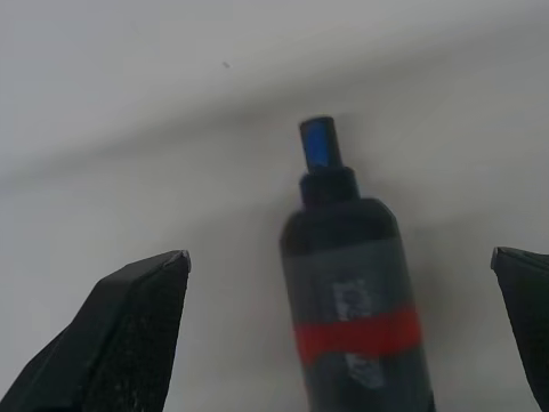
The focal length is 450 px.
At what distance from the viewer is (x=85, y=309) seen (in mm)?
70

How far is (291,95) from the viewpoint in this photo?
0.460 feet

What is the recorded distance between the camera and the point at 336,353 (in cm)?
10.9

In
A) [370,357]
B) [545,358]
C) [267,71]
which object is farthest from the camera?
[267,71]

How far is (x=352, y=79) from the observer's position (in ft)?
0.452

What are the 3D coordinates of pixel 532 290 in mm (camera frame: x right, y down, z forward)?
(49, 16, 81)

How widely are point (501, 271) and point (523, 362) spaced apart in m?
0.020

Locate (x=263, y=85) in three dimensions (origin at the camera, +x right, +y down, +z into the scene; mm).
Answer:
(-3, -37, 142)

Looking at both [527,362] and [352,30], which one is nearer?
[527,362]

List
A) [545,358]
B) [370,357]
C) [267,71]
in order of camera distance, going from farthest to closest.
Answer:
[267,71] → [370,357] → [545,358]

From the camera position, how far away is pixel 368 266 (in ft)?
0.360

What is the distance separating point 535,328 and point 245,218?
8.3 cm

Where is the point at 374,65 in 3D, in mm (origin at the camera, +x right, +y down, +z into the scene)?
(31, -43, 137)

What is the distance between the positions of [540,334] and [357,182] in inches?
2.68

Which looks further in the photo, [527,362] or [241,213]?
[241,213]

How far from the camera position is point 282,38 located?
0.142 meters

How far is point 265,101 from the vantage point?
14.1 centimetres

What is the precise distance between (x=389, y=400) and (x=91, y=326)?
0.074 meters

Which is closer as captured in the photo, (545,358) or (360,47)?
(545,358)

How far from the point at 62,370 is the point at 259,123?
9.7cm

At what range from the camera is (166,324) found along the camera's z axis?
0.088 m

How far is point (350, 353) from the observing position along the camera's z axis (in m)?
0.108

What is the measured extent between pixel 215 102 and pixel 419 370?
0.322 feet
